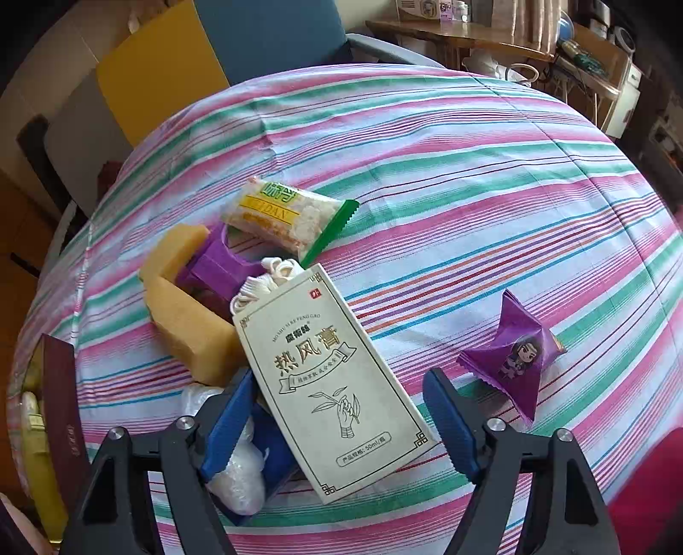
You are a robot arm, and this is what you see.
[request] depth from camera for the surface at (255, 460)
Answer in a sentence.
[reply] Along the camera's viewing axis, the surface at (255, 460) is 90 mm out.
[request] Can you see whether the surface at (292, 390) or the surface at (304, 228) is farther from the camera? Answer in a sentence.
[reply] Ranking the surface at (292, 390) and the surface at (304, 228) by depth, the farther comes out as the surface at (304, 228).
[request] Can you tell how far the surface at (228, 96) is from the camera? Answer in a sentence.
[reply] The surface at (228, 96) sits 246 mm from the camera.
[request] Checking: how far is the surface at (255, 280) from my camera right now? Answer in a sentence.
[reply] The depth at the surface at (255, 280) is 152 mm.
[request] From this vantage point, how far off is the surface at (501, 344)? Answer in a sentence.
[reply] As far as I can tell, the surface at (501, 344) is 112 mm from the camera.
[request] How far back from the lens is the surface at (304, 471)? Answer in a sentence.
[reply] From the lens, the surface at (304, 471) is about 86 mm away.
